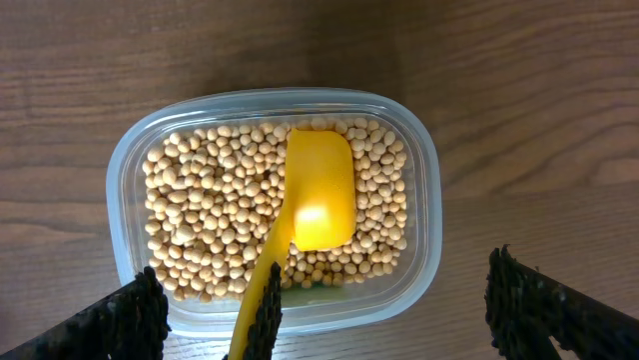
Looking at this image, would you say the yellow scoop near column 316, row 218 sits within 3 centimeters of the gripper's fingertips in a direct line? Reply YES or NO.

NO

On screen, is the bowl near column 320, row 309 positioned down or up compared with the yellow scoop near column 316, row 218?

down

